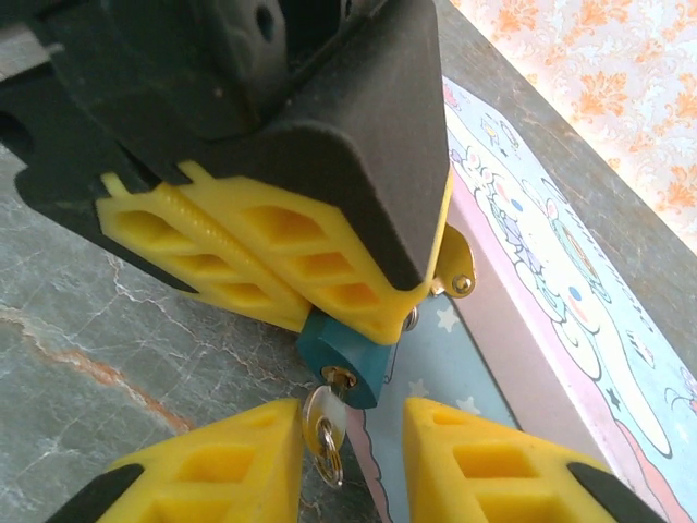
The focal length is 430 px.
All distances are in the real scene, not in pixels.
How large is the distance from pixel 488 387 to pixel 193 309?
0.391 feet

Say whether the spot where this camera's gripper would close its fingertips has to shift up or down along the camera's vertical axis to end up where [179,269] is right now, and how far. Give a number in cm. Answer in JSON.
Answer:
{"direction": "up", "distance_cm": 3.3}

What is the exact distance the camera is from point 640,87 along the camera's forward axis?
461mm

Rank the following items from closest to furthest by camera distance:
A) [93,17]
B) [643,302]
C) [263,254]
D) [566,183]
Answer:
[93,17] < [263,254] < [643,302] < [566,183]

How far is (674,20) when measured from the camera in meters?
0.425

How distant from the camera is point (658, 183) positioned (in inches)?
18.97

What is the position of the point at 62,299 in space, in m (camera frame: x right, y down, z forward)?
(-0.104, 0.015, 0.151)

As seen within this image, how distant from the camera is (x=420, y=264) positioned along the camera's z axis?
66 millimetres

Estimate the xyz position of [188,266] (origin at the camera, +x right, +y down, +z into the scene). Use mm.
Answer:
(-29, 2, 75)

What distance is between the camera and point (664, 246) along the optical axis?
430 mm

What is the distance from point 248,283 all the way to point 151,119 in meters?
0.046

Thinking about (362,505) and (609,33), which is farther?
(609,33)

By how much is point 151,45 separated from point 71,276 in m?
0.151

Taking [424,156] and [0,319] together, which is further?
[0,319]

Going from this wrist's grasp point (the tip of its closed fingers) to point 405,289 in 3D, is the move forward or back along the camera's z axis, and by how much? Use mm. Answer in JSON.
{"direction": "back", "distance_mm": 24}

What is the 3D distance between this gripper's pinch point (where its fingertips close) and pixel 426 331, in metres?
0.031

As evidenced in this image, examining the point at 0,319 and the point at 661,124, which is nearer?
the point at 0,319

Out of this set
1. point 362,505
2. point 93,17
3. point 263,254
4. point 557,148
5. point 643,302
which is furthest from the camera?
point 557,148

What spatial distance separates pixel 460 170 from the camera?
0.412 ft

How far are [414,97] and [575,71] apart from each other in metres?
0.533

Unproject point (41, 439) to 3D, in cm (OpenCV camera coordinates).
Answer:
(-9.5, 5.5, 12.8)

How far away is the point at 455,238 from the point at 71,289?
13.8cm

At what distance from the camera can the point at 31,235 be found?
157 millimetres

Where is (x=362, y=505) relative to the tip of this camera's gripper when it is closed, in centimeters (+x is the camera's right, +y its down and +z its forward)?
(0.3, 5.9, 6.8)

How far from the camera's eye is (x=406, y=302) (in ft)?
0.246

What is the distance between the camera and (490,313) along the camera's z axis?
0.103 meters

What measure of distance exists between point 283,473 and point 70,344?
0.112 m
